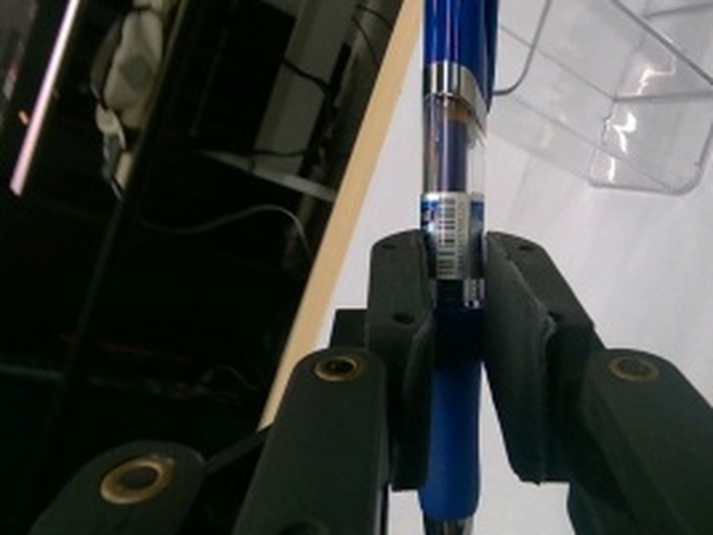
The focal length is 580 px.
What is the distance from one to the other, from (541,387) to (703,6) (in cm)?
24.0

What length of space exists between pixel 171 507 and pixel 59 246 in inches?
45.79

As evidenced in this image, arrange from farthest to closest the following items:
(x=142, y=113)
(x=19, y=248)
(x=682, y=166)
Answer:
(x=19, y=248)
(x=142, y=113)
(x=682, y=166)

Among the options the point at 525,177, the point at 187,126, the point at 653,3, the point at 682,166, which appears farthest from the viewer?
the point at 187,126

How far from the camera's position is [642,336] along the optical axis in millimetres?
226

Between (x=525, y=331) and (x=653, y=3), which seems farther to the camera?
(x=653, y=3)

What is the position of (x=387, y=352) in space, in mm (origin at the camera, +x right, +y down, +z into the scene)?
(4, 12, 78)

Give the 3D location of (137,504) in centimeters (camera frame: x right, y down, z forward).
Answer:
(-2.1, 2.3, 5.8)

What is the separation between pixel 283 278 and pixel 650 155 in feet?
5.164

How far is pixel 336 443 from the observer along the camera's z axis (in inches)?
2.41

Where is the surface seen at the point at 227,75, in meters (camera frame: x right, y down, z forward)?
(-0.276, -0.417, 1.298)

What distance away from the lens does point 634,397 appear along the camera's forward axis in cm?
6.5

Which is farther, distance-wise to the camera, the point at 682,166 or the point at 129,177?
the point at 129,177

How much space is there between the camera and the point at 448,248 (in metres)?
0.092

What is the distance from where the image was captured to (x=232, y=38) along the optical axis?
1.290 metres

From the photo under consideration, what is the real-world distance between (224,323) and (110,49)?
3.194 ft

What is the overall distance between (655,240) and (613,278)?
2.5cm

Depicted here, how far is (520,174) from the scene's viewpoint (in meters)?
0.315

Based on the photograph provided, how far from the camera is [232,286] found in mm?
1707

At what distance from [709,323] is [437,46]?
0.175m

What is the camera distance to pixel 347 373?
74mm

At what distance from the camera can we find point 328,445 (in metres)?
0.061

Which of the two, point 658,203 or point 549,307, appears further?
point 658,203
